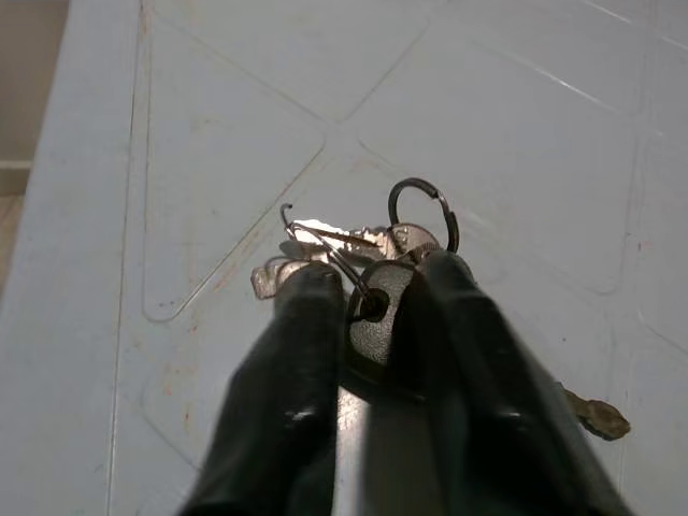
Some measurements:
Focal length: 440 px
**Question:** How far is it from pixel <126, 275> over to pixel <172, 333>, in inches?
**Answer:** My estimate is 0.8 in.

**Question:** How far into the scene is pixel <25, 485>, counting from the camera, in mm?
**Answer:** 78 mm.

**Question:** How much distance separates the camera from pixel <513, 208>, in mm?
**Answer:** It's 144 mm away.

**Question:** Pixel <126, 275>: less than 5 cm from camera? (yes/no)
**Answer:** No

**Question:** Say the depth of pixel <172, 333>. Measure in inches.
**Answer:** Pixel <172, 333> sits about 3.9 in away.

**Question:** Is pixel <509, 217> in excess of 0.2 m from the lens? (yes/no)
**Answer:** No

